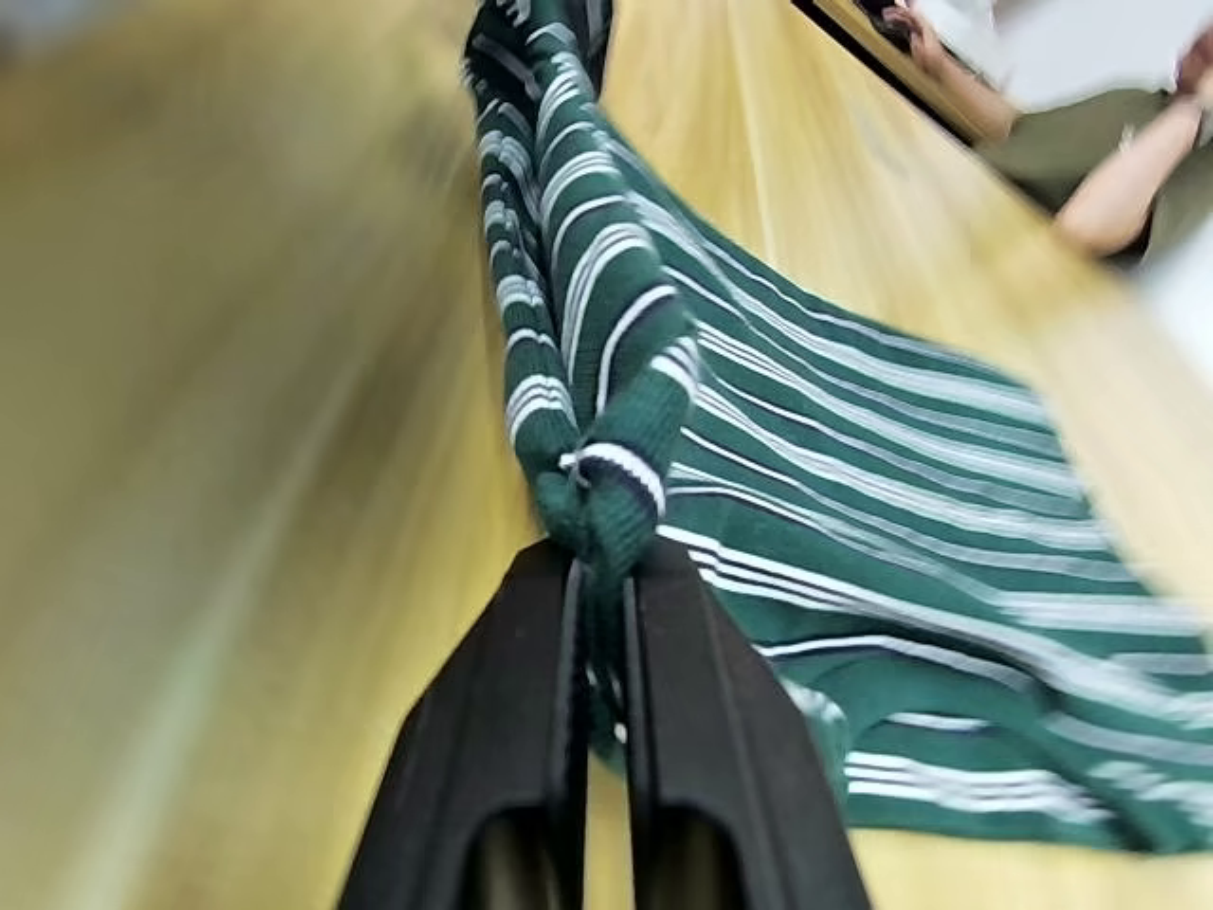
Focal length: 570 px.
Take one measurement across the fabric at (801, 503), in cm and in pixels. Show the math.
Real span ~ 29.9 cm
Endpoints: (484, 213), (1180, 850)
Span in the image = sqrt((1180 - 484)**2 + (850 - 213)**2) = 943 px
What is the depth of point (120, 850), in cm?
7.8
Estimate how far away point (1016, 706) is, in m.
0.17
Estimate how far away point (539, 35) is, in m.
0.19
